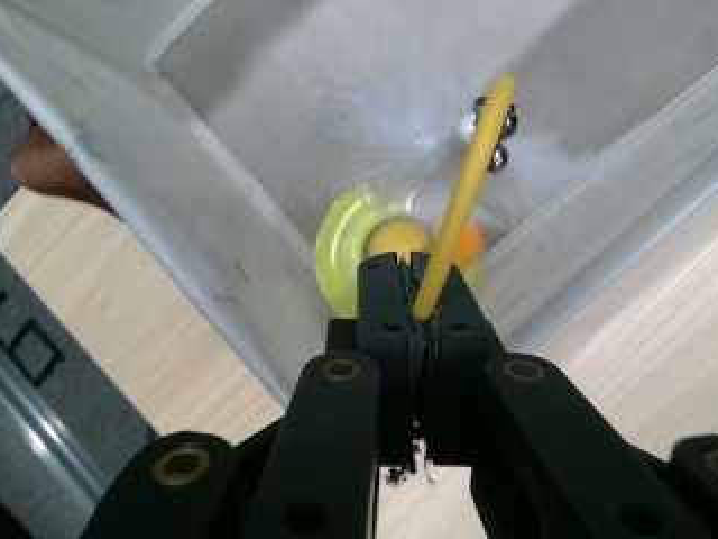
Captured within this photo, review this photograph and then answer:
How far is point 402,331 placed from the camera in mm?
88

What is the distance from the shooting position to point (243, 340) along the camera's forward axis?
0.519 ft

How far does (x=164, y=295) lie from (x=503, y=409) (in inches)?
13.70

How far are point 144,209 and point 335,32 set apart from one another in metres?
0.229

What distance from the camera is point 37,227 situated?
1.254 feet

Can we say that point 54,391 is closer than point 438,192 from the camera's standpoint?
No

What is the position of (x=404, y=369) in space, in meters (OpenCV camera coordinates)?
(0.008, 0.018, 0.087)

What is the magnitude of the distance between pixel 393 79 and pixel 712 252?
24.1 centimetres

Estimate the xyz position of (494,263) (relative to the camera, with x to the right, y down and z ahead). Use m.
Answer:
(0.092, -0.004, 0.329)

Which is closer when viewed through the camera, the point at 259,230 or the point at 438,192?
the point at 259,230

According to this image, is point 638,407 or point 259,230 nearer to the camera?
point 259,230

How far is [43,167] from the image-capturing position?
0.586ft

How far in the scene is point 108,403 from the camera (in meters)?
1.066

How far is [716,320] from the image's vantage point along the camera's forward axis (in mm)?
320

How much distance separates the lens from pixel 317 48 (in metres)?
0.338

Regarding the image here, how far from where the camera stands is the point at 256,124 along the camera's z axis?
348 mm

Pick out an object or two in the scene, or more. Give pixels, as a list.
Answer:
- thin yellow stick (463,189)
- yellow ring toy (344,252)
- orange ball (396,239)

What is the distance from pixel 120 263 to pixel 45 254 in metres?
0.064
